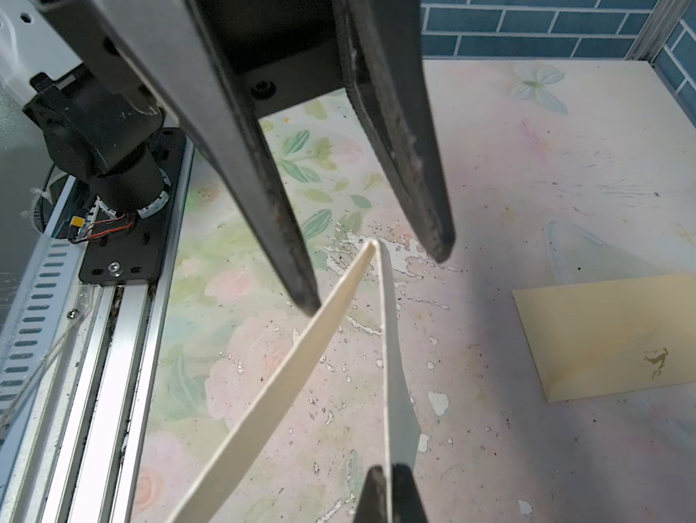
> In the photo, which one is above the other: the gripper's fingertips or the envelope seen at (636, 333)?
In the photo, the envelope seen at (636, 333) is above the gripper's fingertips.
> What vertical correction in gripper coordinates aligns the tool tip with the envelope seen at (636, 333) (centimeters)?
Move the gripper 16.4cm down.
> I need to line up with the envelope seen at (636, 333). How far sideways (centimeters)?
Around 26.5cm to the right.
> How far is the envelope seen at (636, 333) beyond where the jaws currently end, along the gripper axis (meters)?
About 0.273m along the axis.
